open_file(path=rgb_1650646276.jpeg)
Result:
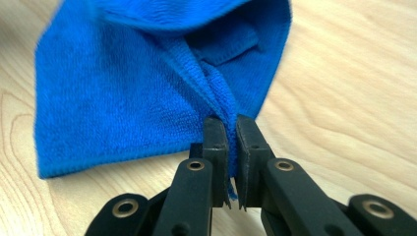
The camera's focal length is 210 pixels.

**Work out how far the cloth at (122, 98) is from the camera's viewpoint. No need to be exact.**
Approx. 12 cm.

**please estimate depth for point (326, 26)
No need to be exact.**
Approx. 16 cm.

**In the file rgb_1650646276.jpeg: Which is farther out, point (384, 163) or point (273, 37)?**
Point (273, 37).

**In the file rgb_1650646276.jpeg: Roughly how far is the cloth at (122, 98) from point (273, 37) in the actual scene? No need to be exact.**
Approx. 10 cm.

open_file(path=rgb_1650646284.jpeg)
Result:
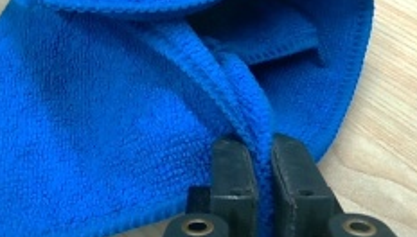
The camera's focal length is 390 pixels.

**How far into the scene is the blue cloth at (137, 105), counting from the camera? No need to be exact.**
Approx. 11 cm.

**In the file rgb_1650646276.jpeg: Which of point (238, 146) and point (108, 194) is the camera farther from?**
Point (108, 194).

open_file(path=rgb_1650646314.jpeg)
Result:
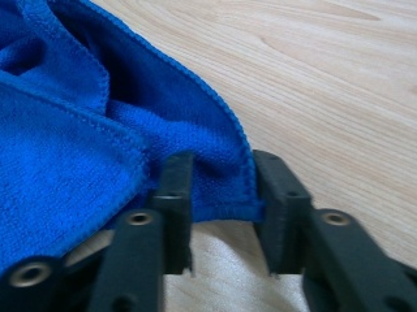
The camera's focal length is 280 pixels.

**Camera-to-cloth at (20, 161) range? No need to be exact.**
Approx. 14 cm.

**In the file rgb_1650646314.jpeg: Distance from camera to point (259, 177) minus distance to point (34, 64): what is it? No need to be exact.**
Approx. -8 cm.

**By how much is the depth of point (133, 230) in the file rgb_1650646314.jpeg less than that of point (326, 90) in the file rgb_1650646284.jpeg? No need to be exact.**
8 cm.

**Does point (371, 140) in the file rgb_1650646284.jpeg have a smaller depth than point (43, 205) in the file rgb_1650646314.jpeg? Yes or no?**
No.

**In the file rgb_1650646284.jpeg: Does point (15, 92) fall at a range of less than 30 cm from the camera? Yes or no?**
Yes.

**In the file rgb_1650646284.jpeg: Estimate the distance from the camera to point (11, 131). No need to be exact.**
Approx. 12 cm.

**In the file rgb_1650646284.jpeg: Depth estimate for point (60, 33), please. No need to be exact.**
Approx. 13 cm.

